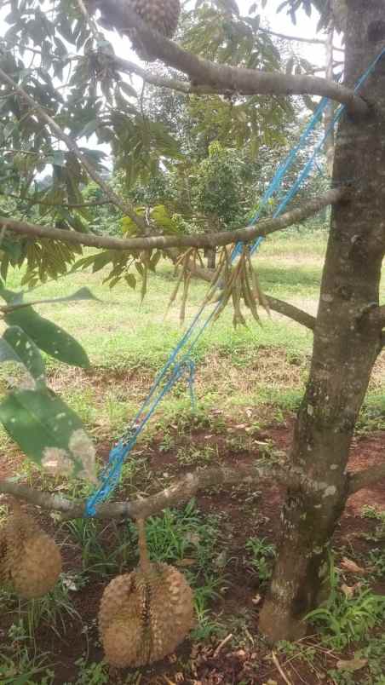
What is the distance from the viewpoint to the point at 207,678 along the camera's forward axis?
1.50 m

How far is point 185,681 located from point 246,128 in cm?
199

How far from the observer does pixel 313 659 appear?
1.55m

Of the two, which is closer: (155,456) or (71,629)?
(71,629)

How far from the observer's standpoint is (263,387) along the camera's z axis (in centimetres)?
360

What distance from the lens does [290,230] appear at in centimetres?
1226

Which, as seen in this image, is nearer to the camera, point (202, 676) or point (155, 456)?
point (202, 676)

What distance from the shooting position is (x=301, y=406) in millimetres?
1494

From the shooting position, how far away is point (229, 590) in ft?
6.07

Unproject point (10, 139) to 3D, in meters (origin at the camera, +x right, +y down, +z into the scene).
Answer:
(-0.58, -0.64, 1.66)

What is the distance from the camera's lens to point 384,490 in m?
2.41

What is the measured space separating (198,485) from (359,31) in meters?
1.15

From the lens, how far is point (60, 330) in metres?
0.60

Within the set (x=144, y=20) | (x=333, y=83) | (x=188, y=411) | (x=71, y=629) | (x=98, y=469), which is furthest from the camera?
(x=188, y=411)

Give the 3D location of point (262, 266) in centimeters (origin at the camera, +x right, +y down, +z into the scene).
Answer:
(131, -143, 979)

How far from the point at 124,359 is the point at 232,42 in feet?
7.57

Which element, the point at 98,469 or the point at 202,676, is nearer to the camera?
the point at 202,676

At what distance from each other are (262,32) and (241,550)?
6.66 ft

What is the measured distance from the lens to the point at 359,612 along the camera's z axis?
5.39 ft

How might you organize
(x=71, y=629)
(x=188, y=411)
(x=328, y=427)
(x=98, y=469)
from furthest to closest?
(x=188, y=411) > (x=98, y=469) > (x=71, y=629) > (x=328, y=427)

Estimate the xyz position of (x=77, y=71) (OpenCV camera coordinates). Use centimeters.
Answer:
(-37, -86, 166)

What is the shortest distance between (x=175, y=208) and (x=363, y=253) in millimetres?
614

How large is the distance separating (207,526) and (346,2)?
1.81 m
